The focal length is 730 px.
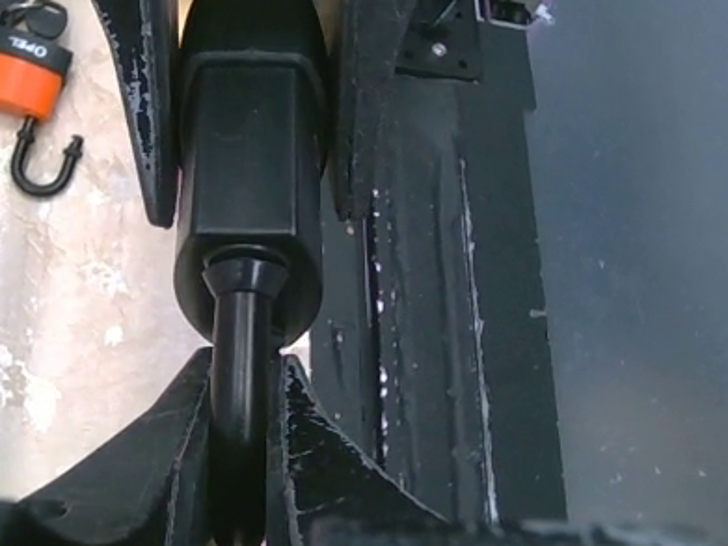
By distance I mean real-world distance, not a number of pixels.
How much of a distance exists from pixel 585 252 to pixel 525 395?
0.111m

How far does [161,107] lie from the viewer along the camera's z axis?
0.395 ft

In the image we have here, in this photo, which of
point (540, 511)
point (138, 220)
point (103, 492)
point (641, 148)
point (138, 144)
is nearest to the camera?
point (103, 492)

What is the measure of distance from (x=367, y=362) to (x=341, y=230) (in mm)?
81

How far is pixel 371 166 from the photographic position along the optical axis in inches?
5.45

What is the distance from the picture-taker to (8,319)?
34.8cm

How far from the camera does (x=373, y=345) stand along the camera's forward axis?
16.62 inches

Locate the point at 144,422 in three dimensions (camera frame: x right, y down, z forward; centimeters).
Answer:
(-3.1, 2.1, 10.1)

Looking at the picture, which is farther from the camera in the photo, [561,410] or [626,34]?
[626,34]

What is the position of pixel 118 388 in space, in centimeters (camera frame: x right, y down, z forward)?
(-12.5, 5.9, 36.0)

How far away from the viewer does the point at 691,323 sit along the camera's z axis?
507 mm

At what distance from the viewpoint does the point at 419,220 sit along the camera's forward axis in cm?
45.3

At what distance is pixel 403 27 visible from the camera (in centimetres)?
12.0

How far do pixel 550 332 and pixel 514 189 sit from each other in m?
0.095

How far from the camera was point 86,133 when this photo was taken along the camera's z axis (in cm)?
39.2

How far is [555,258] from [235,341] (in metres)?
0.399

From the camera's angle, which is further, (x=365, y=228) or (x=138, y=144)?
(x=365, y=228)

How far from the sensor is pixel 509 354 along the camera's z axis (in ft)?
1.463

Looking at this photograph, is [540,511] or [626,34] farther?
[626,34]

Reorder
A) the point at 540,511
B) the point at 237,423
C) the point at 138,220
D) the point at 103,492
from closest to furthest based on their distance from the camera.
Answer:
1. the point at 103,492
2. the point at 237,423
3. the point at 138,220
4. the point at 540,511

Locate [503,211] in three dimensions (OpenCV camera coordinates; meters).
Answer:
(0.088, -0.040, 0.476)

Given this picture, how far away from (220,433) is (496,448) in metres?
0.342

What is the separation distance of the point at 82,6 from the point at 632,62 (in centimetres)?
39.8
